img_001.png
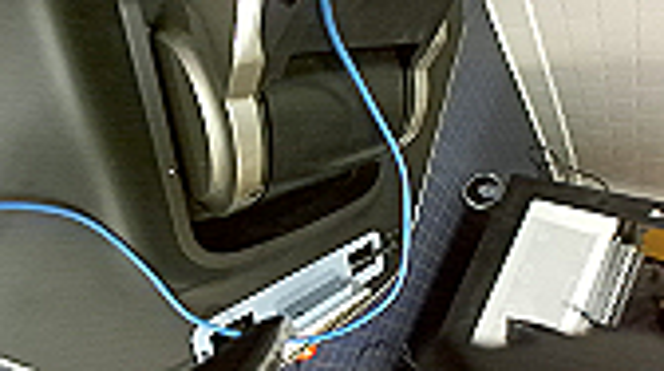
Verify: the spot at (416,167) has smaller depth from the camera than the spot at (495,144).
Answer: Yes.
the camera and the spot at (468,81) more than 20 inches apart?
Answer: Yes.
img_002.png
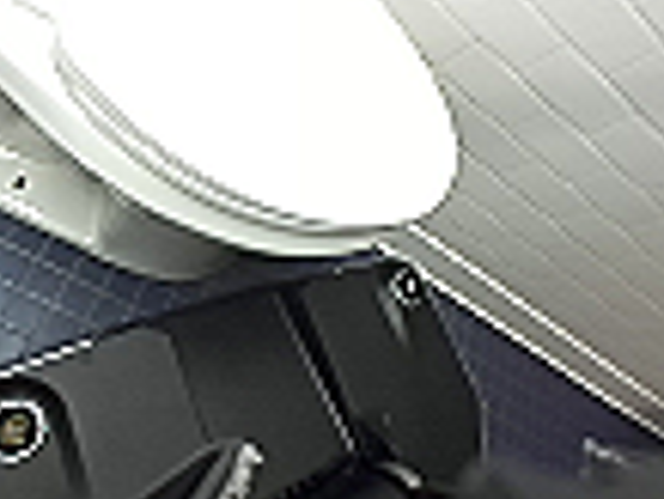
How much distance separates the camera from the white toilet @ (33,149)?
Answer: 31.5 inches.
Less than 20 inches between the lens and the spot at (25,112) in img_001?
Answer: Yes.
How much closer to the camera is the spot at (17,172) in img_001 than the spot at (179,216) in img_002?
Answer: 13.0 inches.
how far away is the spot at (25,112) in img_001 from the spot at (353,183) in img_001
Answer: 10.2 inches.
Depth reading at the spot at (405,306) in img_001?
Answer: 46.7 inches.
